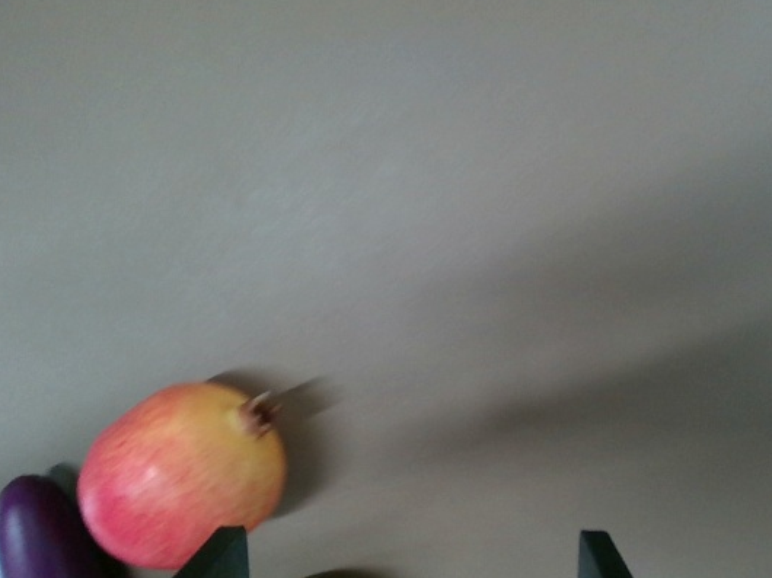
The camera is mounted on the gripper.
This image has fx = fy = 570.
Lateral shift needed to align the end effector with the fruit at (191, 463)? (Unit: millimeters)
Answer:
Roughly 87 mm left.
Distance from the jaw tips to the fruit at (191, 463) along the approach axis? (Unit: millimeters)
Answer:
48 mm in the pointing direction.
